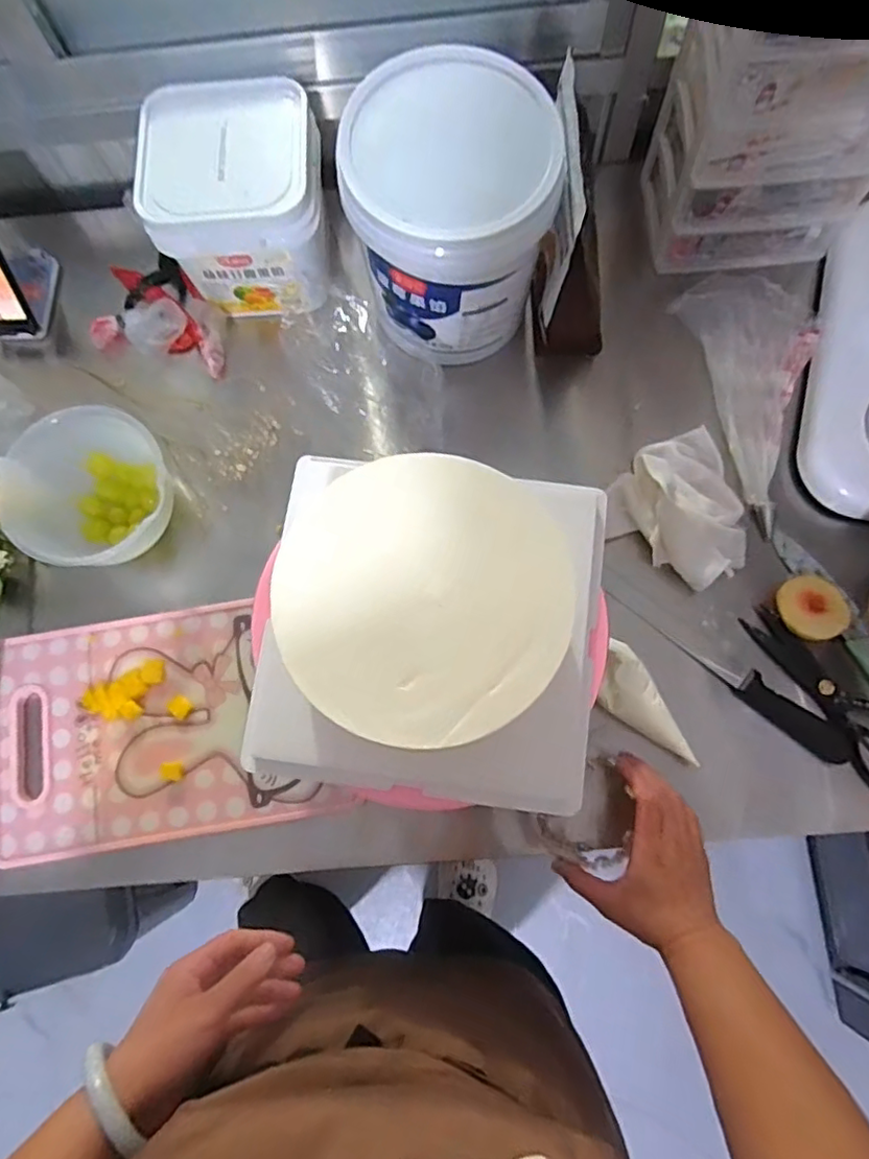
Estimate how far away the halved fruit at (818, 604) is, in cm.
62.2
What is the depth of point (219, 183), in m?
0.604
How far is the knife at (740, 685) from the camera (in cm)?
62.8
